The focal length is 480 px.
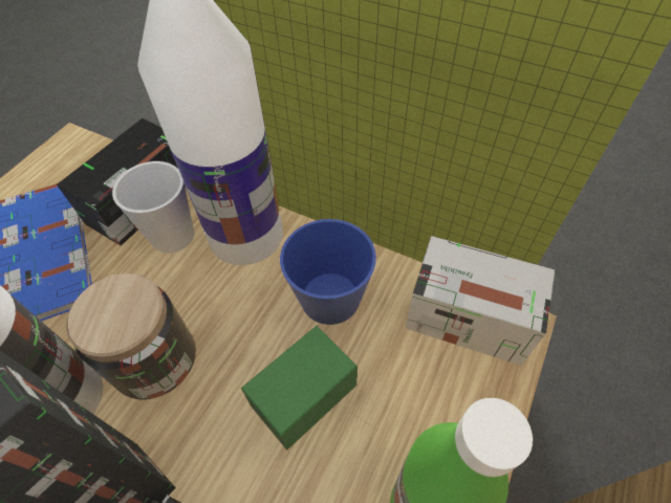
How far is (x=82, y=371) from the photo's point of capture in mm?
425

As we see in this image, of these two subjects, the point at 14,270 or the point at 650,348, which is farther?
the point at 650,348

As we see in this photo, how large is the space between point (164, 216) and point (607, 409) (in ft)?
3.495

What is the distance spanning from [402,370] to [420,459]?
0.193 metres

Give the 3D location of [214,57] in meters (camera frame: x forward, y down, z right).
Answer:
(0.347, -0.142, -0.088)

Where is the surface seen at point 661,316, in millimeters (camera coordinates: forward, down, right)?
(1212, 166, 827)

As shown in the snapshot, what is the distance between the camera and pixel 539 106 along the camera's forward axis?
692 millimetres

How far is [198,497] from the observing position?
40.5 centimetres

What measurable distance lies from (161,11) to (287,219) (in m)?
0.287

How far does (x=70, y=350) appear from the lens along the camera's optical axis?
41.7cm

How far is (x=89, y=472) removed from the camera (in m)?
0.291

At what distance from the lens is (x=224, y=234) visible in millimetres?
494

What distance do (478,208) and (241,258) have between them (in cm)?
53.6

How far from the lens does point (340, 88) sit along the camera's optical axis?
0.843m

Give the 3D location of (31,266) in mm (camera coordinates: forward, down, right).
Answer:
(530, 17, -337)

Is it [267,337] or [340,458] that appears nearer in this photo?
[340,458]

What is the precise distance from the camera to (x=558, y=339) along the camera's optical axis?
1.183 m

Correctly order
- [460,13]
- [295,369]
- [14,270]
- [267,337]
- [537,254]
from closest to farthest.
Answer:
[295,369] < [267,337] < [14,270] < [460,13] < [537,254]

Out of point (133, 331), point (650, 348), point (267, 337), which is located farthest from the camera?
point (650, 348)

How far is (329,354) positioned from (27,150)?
1644mm

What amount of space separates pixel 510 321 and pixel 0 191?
63.2 centimetres

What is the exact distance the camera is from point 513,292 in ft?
1.407
